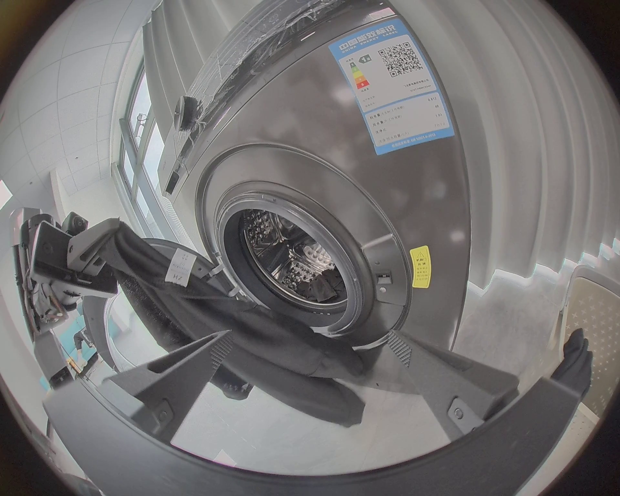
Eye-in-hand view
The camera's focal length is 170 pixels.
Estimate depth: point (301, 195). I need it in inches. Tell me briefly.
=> Relative to the camera, point (301, 195) sits at a depth of 7.5 in.
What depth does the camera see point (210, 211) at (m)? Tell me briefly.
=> The depth of point (210, 211) is 0.302 m.
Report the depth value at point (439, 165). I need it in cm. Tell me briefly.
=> In this image, the depth of point (439, 165) is roughly 10.4 cm.
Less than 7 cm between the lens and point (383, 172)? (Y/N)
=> N
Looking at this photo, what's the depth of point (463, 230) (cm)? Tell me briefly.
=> The estimated depth of point (463, 230) from the camera is 11.8 cm.
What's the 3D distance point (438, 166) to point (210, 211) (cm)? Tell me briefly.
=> Measured in 3D, the distance from point (438, 166) to point (210, 211) is 36.0 cm.
